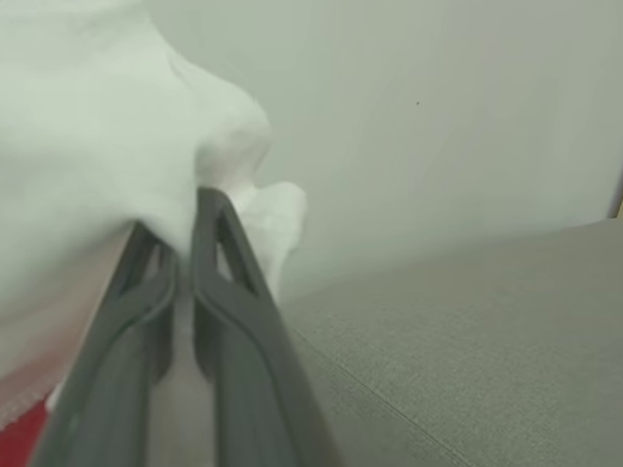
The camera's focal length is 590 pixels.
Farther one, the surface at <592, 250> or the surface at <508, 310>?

surface at <592, 250>

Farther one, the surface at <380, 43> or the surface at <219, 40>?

surface at <380, 43>

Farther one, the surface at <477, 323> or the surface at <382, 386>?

surface at <477, 323>

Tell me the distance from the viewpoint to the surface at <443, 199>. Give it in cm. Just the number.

106.8

